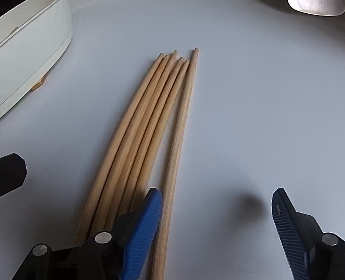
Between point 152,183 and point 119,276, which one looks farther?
point 152,183

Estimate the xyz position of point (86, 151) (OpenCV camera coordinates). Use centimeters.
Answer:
(-6.8, 0.9, 17.0)

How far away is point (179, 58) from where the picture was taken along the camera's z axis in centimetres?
22.1

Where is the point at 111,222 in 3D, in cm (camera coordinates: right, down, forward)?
(-3.9, 4.9, 12.8)

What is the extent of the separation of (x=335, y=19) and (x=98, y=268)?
16.00 inches

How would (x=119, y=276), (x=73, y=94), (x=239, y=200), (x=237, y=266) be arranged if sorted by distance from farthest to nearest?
(x=73, y=94) > (x=239, y=200) > (x=237, y=266) > (x=119, y=276)

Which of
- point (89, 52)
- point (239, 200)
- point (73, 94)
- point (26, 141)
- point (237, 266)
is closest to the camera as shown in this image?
point (237, 266)

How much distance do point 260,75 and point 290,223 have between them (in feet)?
0.483

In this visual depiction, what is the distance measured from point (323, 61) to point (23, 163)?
0.274 meters

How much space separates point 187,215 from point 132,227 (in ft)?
0.155

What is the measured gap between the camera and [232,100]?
0.175 m

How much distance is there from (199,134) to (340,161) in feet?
0.341

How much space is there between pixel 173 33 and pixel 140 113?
14.1 cm

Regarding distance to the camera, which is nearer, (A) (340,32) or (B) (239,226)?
(B) (239,226)

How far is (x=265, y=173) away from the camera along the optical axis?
13.4 centimetres

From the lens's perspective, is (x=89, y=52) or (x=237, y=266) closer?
(x=237, y=266)

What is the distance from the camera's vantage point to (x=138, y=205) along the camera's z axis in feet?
0.437

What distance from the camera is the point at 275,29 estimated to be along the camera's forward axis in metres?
0.238

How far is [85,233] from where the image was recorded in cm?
12.6

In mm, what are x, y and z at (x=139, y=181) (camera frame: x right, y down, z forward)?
(-21, 26, 142)

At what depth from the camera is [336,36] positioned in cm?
22.0

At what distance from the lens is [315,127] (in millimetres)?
147

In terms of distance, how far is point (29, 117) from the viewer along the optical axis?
0.212m
